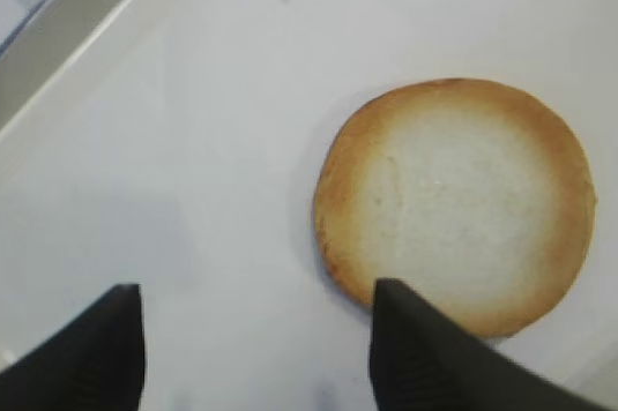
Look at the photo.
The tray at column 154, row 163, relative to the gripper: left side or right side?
Left
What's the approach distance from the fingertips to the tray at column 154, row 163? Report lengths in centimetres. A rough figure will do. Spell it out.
Thirteen centimetres
